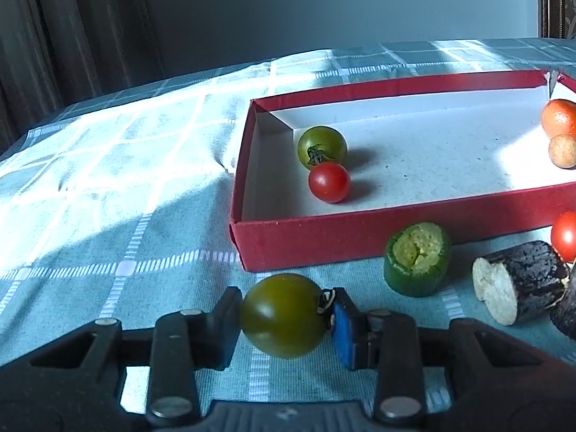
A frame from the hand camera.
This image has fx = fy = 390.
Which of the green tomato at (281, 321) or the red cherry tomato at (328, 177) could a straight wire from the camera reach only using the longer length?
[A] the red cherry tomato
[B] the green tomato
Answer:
[A] the red cherry tomato
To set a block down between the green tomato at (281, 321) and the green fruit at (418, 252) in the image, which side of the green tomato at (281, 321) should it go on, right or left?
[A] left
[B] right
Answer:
[B] right
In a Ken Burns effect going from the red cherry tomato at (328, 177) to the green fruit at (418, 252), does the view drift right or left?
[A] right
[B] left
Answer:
[A] right
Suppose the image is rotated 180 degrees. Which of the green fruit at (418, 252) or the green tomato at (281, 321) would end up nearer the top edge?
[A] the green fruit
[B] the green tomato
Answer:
[B] the green tomato
